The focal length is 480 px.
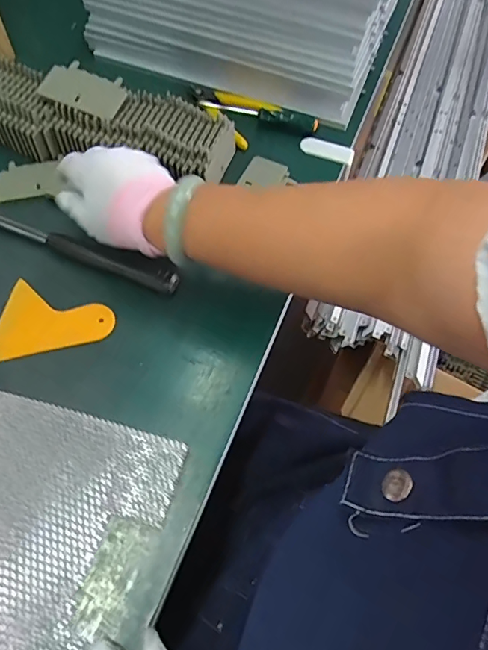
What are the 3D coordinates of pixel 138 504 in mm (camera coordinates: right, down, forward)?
(-80, 135, 366)

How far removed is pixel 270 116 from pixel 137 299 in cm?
27.4

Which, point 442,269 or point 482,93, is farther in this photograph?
point 482,93

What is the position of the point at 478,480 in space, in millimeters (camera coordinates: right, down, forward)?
(90, 60, 186)

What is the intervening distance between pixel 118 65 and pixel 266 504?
558 millimetres

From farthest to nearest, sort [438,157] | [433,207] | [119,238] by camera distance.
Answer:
[438,157] > [119,238] > [433,207]

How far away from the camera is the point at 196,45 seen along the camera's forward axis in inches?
22.36

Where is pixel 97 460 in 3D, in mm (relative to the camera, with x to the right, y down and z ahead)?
(-114, 105, 375)

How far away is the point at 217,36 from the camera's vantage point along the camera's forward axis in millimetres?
550

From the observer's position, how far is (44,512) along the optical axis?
360mm

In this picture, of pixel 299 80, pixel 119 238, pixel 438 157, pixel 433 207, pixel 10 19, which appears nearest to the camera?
pixel 433 207

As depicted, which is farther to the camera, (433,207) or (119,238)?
(119,238)

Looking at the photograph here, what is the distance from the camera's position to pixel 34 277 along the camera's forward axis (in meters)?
0.458

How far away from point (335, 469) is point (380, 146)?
0.536m

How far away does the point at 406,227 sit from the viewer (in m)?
0.307

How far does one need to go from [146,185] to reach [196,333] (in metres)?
0.137

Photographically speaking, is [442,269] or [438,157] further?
[438,157]

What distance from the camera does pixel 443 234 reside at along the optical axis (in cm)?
29.8

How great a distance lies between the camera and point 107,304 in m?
0.446

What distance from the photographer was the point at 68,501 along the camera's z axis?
36.5cm

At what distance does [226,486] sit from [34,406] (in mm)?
199

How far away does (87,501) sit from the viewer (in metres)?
0.366

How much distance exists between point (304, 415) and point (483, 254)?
12.12 inches
